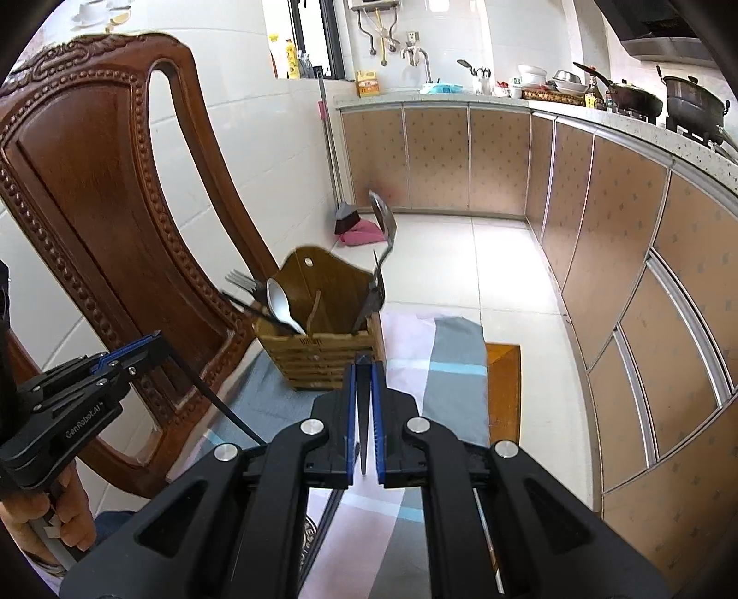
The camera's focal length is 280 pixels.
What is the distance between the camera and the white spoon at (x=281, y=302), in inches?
roughly 13.6 in
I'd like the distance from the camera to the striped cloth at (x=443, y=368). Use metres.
roughly 0.379 m
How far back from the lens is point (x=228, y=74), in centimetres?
roughly 62.5 cm
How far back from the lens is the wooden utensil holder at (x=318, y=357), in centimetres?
roughly 33.2 cm
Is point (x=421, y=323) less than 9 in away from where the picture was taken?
no
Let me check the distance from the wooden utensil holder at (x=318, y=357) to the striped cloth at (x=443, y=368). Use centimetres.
roughly 17.4 cm
